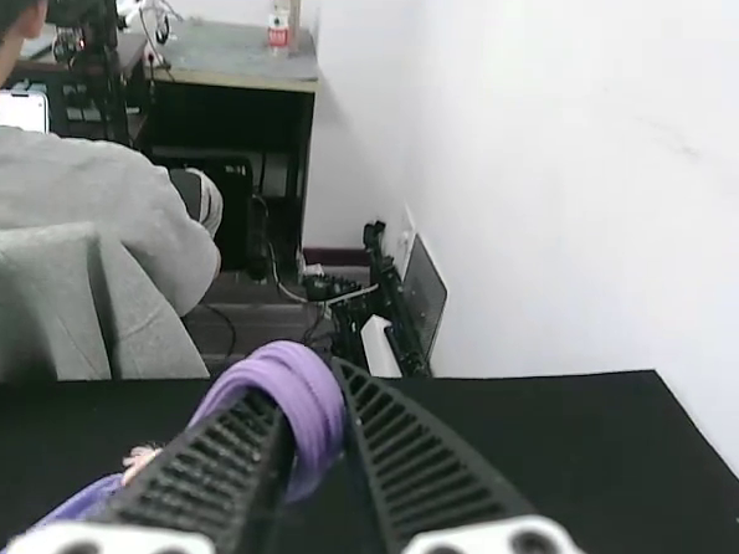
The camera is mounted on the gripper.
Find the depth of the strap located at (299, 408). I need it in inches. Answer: That's 4.5in.
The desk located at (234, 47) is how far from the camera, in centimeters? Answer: It's 165.3cm away.
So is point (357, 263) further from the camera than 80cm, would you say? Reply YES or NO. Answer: YES
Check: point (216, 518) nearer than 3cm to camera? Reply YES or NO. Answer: NO
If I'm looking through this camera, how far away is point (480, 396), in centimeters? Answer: Around 57.3cm.
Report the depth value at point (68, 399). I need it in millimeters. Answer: Somewhere near 514mm.
